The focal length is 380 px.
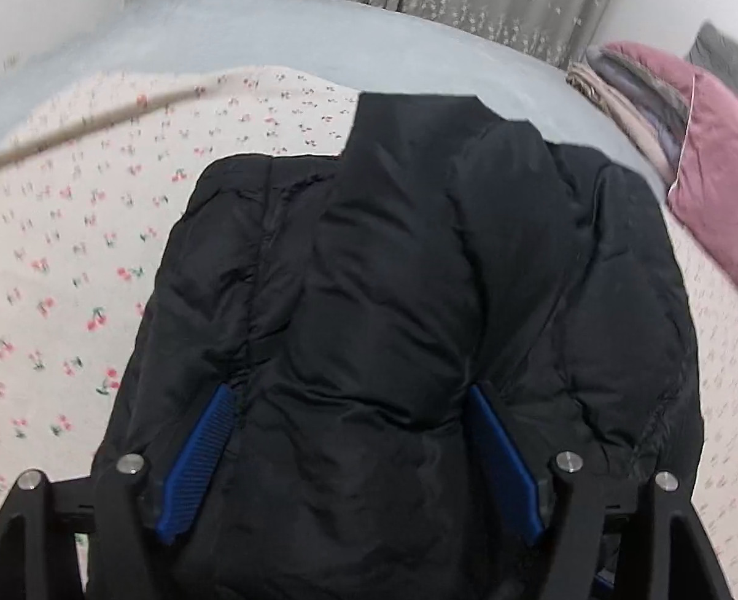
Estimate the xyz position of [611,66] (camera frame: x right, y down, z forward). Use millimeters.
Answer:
(832, -777, 901)

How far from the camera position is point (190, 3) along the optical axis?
732 mm

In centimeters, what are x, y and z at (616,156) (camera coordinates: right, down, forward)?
(54.0, -30.5, 65.2)

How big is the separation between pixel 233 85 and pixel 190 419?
17.05 inches

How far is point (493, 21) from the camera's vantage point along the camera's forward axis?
1.823 metres

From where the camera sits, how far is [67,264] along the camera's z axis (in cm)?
20.8

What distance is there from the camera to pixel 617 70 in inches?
34.52

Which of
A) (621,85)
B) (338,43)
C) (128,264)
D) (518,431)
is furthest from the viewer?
(621,85)

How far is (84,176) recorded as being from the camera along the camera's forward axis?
0.849 feet

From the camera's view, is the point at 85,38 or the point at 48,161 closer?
the point at 48,161

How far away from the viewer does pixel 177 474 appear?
0.213 ft

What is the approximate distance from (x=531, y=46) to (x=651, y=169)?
1799 mm

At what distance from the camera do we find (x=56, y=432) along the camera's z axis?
14.8 cm

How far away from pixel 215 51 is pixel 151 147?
13.74 inches

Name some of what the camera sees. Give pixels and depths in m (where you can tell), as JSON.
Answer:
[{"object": "cherry-print sheet", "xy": [24, 303], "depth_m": 0.182}, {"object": "black puffer jacket", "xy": [390, 271]}]

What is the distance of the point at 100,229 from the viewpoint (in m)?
0.231

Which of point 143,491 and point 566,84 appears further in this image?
point 566,84

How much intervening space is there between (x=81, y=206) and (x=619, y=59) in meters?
1.415
